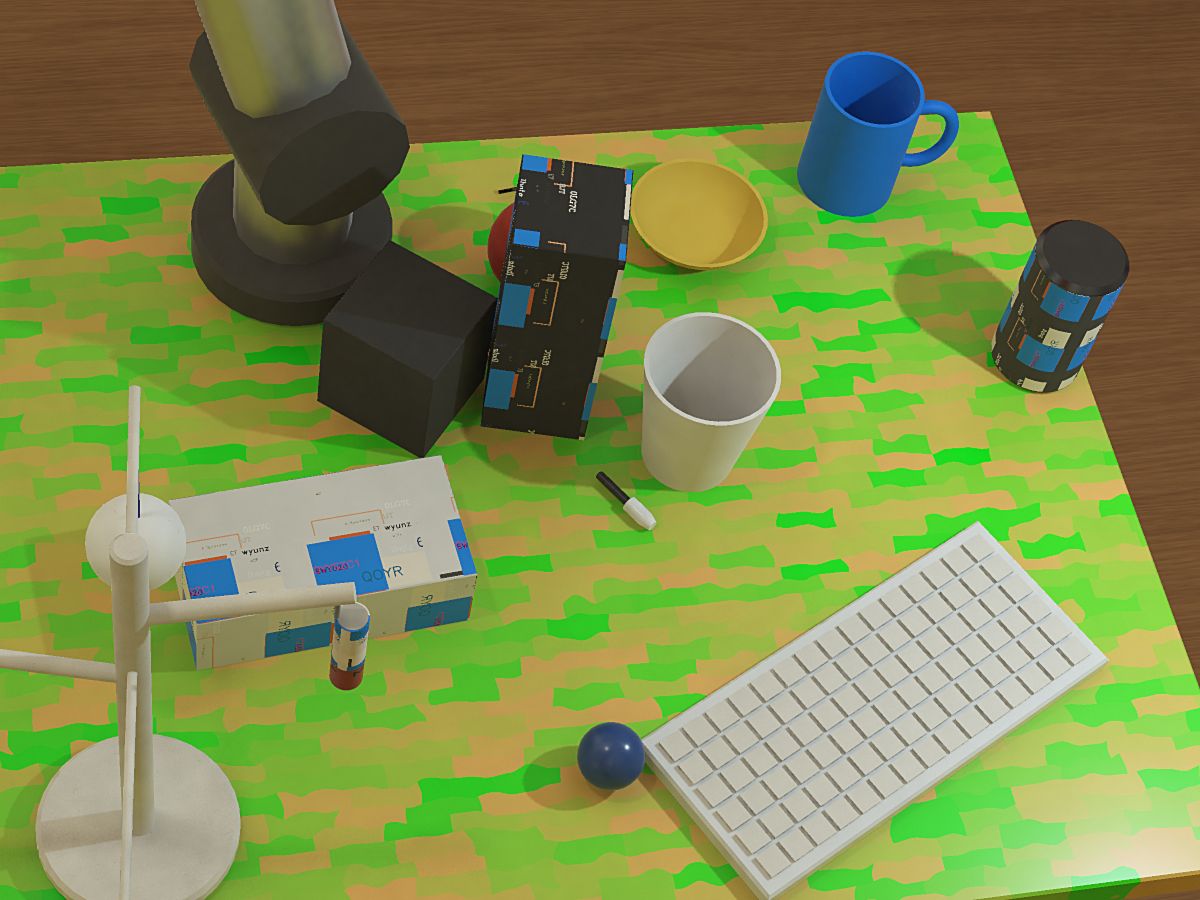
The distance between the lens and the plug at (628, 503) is 1.7 metres.
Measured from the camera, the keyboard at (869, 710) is 1.6 metres away.
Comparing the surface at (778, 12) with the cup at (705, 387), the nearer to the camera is the cup at (705, 387).
